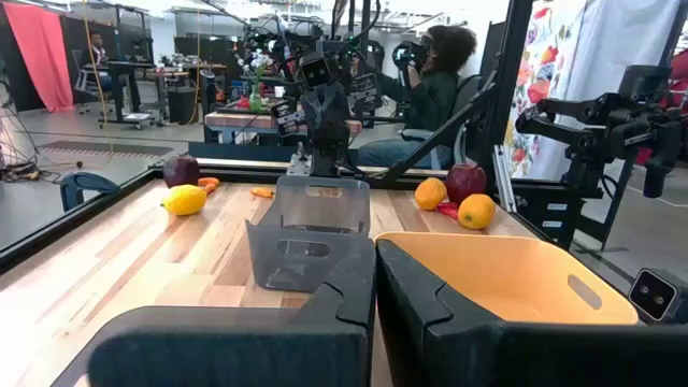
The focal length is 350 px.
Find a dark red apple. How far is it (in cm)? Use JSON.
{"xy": [467, 177], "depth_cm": 66.8}
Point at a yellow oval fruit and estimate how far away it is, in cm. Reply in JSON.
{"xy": [185, 200], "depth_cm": 56.5}
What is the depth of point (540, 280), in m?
0.377
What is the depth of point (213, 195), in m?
0.677
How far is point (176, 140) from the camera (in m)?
4.641
